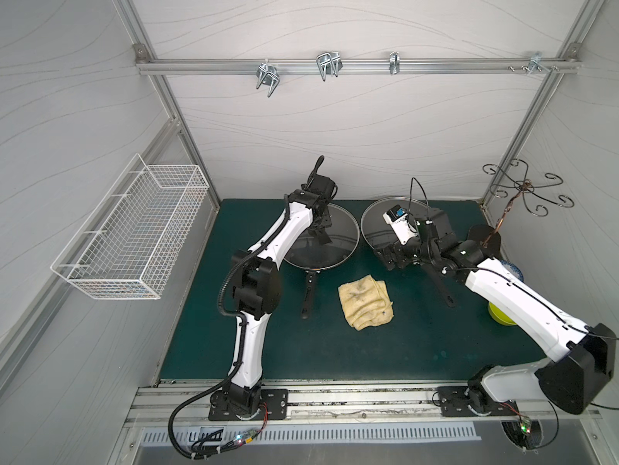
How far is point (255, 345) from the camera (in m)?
0.614
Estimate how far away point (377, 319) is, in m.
0.895
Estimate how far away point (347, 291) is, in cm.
94.9
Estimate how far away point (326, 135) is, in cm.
101.3
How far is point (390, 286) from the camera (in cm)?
97.0
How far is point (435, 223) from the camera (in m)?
0.572
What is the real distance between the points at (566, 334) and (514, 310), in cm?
7.3
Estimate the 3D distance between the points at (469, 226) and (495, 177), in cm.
23.2
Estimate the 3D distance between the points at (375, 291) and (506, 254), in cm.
58.2
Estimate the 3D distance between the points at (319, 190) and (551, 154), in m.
0.753
